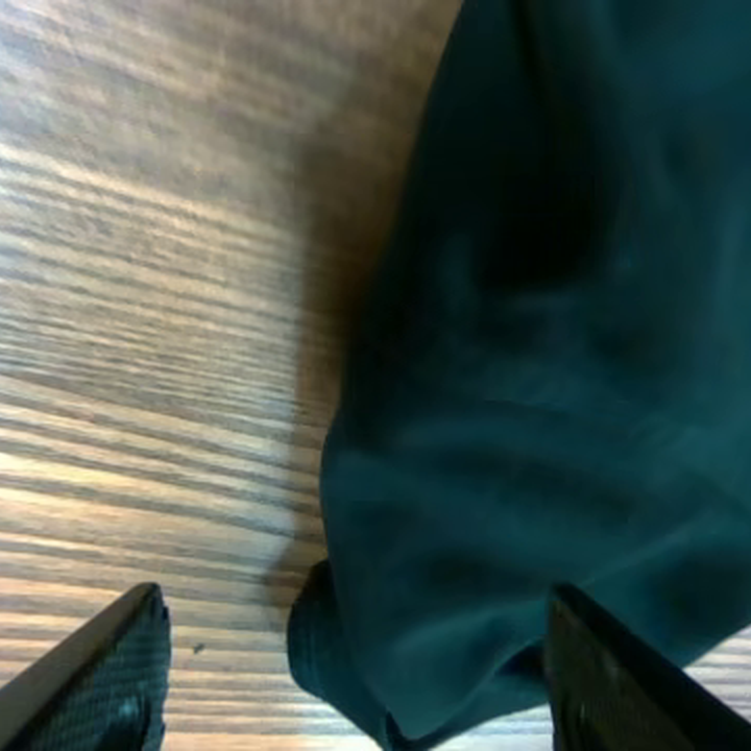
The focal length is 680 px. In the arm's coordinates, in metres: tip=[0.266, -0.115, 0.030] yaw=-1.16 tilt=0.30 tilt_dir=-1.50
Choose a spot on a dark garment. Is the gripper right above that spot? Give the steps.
Dark garment: at (683, 414)
Where the gripper would land: (292, 434)
Gap right in the image ≈ 0.087 m
Gap up in the image ≈ -0.007 m, ignoring height (the point only appears above the landing spot because of the viewpoint)
Image right, in the arm's axes = (cos(yaw), sin(yaw)) = (cos(-1.16), sin(-1.16)) = (0.399, -0.917)
Image up, in the arm's axes = (-sin(yaw), cos(yaw)) = (0.917, 0.399)
Move = gap right × image right + gap up × image up = 0.087 × (0.399, -0.917) + (-0.007) × (0.917, 0.399) = (0.028, -0.083) m
New position = tip + move = (0.266, -0.115) + (0.028, -0.083) = (0.294, -0.198) m
Length of the move = √(0.028² + (-0.083)²) = 0.088 m
Lined up (within 0.02 m)? 0.088 ≥ 0.02, so no
